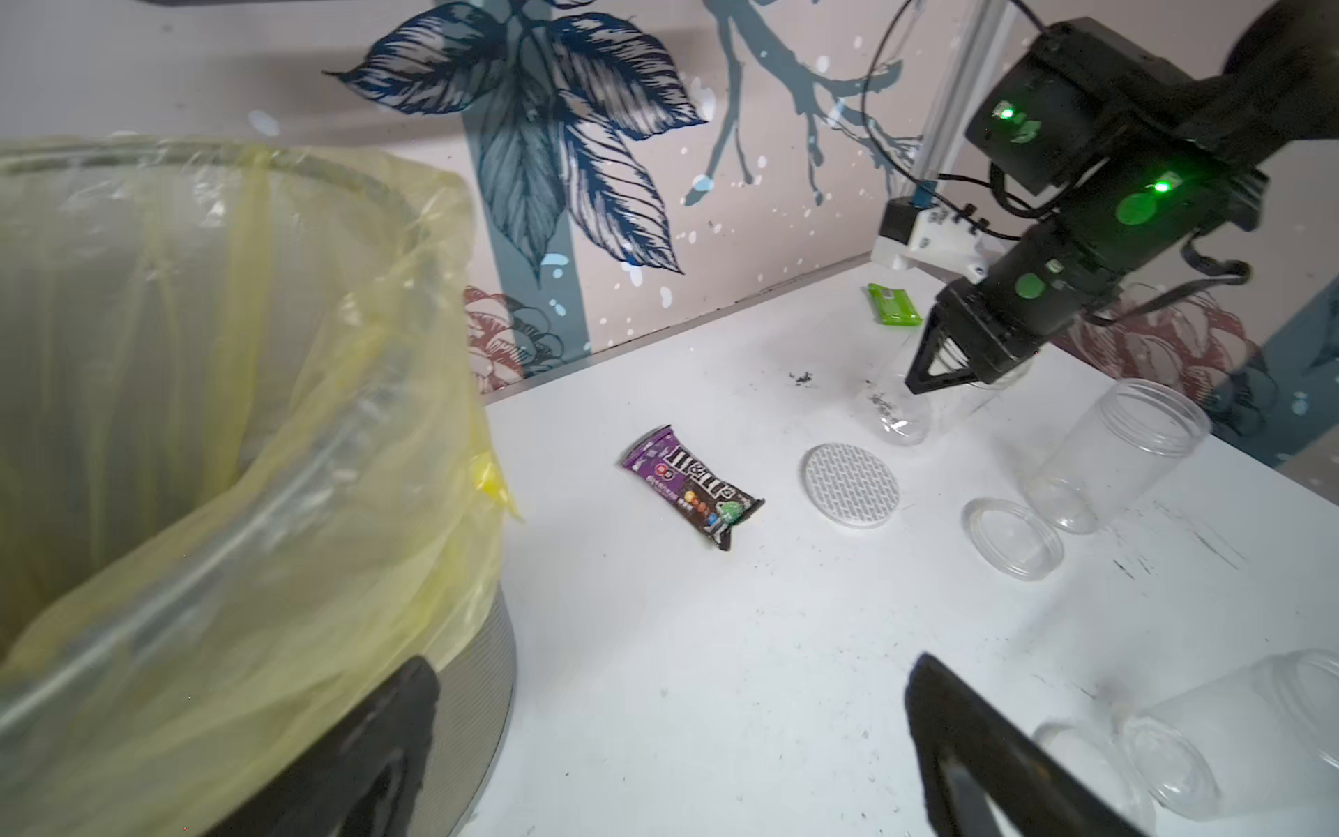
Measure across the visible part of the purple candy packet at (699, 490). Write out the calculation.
Actual size ≈ 12.1 cm
Opposite edges: (637, 441), (739, 522)
Size in pixels = √((739 − 637)² + (522 − 441)²) = 130 px
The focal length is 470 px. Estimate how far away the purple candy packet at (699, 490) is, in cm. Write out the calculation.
Distance = focal length × actual size / size in pixels = 470 × 12.1 / 130 = 43.7 cm
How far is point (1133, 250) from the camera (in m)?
0.252
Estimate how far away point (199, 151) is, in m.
0.198
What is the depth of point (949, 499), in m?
0.440
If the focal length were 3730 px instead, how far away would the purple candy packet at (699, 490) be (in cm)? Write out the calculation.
Distance = focal length × actual size / size in pixels = 3730 × 12.1 / 130 = 347.2 cm
